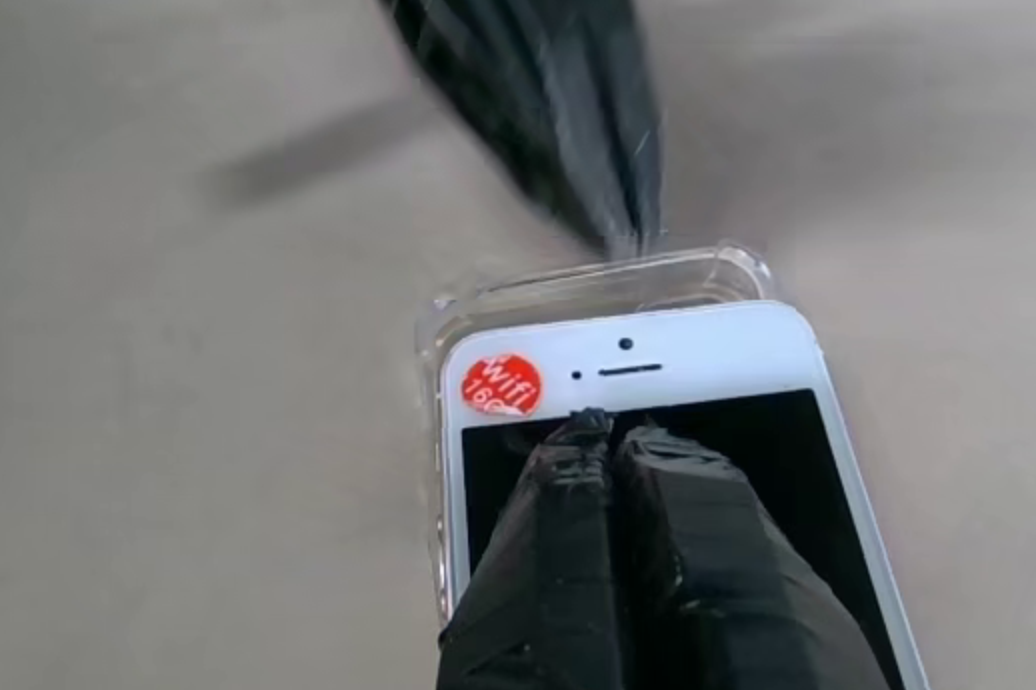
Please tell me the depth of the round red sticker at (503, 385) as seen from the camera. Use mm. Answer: 117mm
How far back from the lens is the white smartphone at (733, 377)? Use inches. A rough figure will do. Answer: 5in
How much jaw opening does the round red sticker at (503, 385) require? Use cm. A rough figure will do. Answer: 1cm
